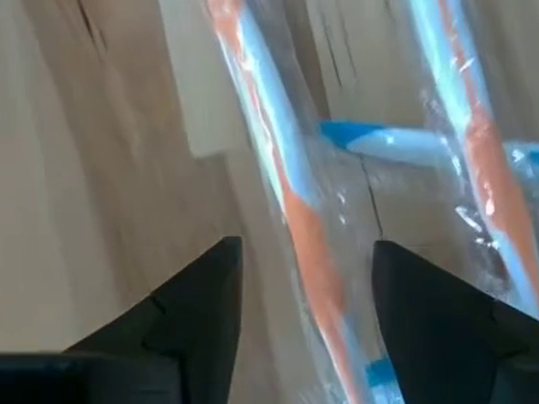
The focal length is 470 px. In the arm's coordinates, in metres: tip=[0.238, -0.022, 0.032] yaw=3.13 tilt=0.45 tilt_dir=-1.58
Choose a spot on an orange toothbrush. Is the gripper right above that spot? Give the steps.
Orange toothbrush: pixel (283, 198)
Where the gripper would land: (306, 261)
Error right in the picture ~ -0.007 m
Error up in the picture ~ 0.019 m
Picture right, in the arm's axes = (cos(yaw), sin(yaw)) = (cos(3.13), sin(3.13)) = (-1.000, 0.012)
Picture up, in the arm's axes = (-sin(yaw), cos(yaw)) = (-0.012, -1.000)
Move = error right * picture right + error up * picture up = -0.007 * (-1.000, 0.012) + 0.019 * (-0.012, -1.000) = (0.007, -0.019) m
Target = tip + move = (0.238, -0.022) + (0.007, -0.019) = (0.245, -0.041) m
Distance to move = sqrt(0.007**2 + (-0.019)**2) = 0.02025 m
Lined up (within 0.02 m)? 0.02025 >= 0.02, so no
